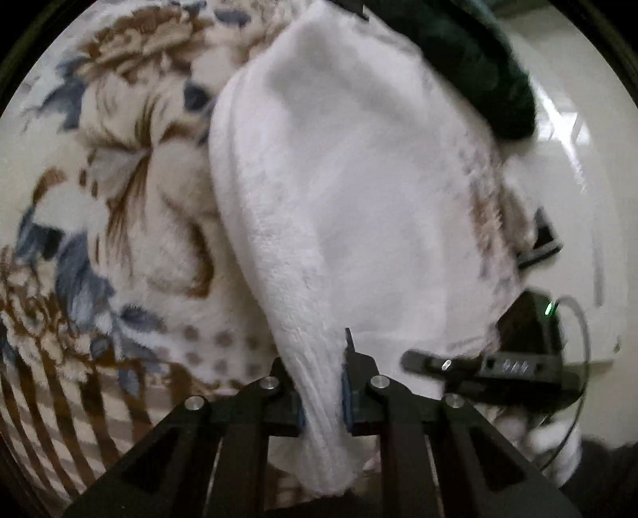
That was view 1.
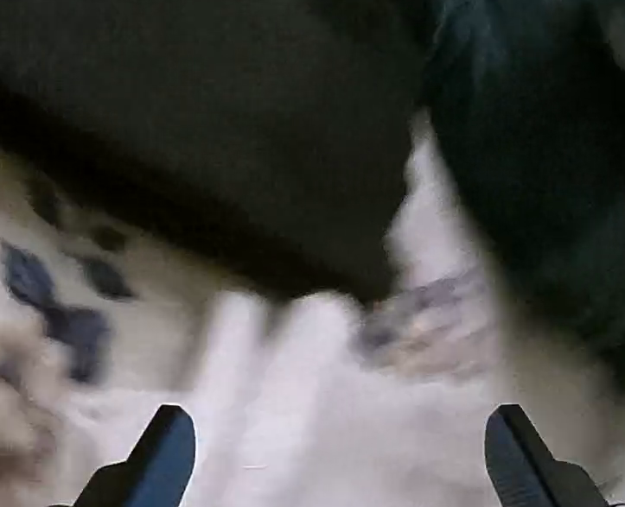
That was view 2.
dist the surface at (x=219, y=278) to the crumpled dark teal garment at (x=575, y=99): 0.308 metres
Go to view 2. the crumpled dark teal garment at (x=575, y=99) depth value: 0.355 metres
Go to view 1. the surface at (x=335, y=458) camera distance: 0.075 metres
